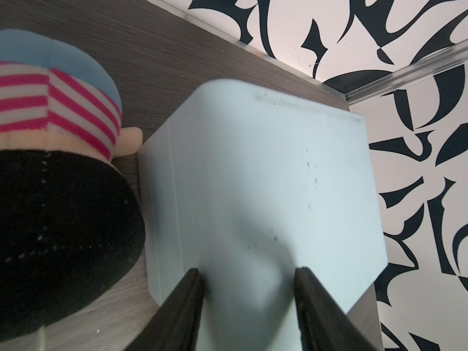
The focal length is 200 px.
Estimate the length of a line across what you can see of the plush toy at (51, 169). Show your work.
Physical size ≈ 15.7 cm
Edge pixels: (51, 39), (51, 322)
Size in the image = 322 - 39 = 283 px
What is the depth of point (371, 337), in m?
0.486
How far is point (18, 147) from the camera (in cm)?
10.6
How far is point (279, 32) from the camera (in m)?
0.366
